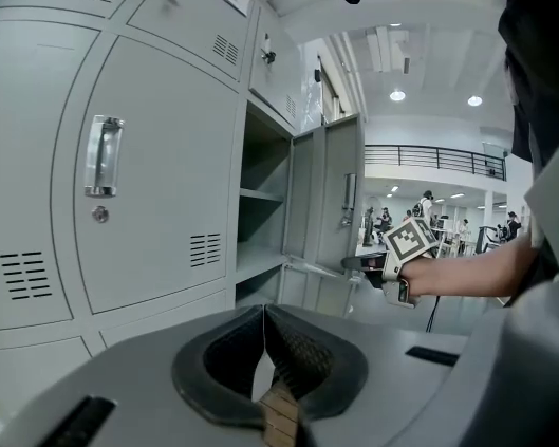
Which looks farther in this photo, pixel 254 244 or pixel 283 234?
pixel 254 244

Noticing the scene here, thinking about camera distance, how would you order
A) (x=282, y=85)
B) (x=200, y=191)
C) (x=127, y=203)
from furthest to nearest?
(x=282, y=85), (x=200, y=191), (x=127, y=203)

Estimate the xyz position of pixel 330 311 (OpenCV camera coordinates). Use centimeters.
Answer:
(18.1, 30.1, 50.4)

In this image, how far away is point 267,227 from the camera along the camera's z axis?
2.206ft

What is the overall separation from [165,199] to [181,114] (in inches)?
5.76

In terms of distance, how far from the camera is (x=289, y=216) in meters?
0.585

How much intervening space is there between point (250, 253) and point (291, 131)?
45.0 cm

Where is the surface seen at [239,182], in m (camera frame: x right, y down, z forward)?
(-0.088, -0.093, 0.343)

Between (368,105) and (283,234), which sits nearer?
(283,234)

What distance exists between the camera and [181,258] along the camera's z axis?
9.56 inches

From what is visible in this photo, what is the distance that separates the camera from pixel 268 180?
0.656 m

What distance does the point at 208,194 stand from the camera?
0.280m

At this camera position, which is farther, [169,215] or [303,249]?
[303,249]

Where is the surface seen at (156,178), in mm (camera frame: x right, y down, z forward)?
(-182, -71, 194)

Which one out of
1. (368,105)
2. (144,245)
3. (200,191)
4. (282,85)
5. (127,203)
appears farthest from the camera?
(368,105)

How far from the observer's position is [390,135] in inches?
198.11

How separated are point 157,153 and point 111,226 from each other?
12.6 centimetres

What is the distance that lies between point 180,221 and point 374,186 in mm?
6686

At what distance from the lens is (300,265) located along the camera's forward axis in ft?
1.830

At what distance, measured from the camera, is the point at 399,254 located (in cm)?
25.8

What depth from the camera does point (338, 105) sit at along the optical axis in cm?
442.3

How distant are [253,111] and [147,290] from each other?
462 mm

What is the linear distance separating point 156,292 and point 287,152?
589mm
